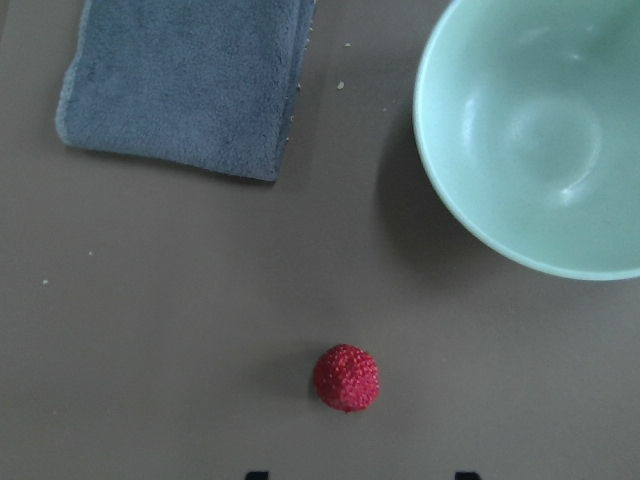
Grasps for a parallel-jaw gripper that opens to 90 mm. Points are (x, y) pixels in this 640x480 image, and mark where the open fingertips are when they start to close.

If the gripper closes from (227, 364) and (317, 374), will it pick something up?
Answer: No

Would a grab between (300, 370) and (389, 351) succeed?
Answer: Yes

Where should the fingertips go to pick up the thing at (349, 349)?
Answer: [[295, 360], [401, 386]]

